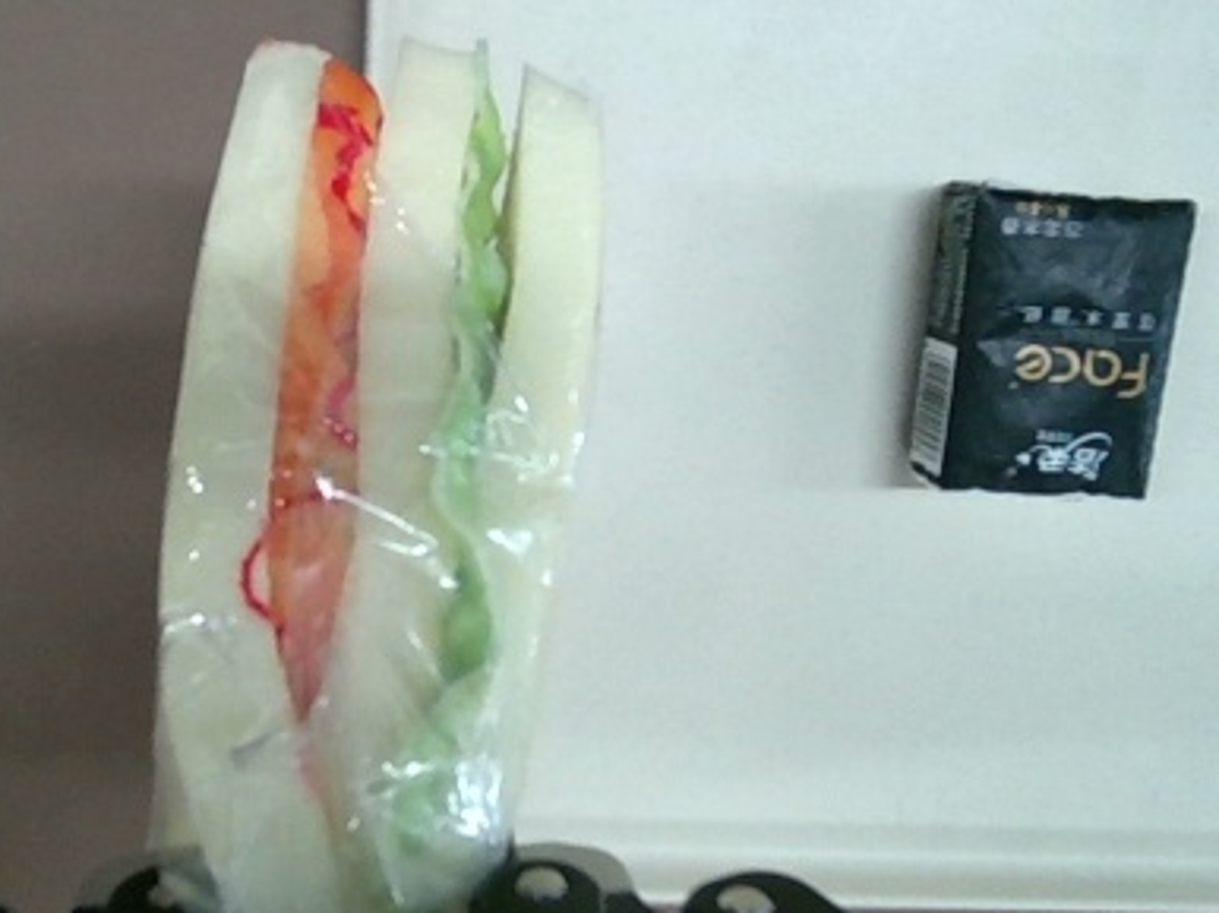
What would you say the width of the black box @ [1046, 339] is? ~5.6 centimeters
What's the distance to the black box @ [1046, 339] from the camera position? ~28.9 centimeters
